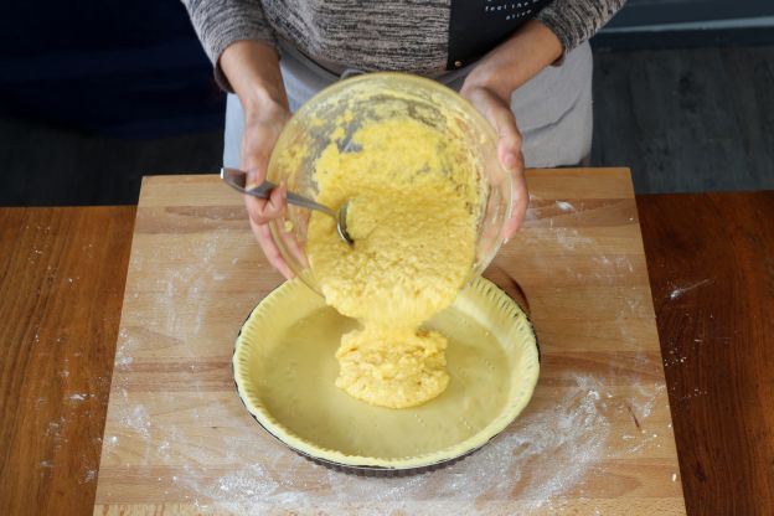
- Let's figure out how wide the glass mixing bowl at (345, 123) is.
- 19 centimetres
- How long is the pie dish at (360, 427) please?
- 26 centimetres
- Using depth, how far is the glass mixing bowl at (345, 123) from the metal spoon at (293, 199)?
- 9 centimetres
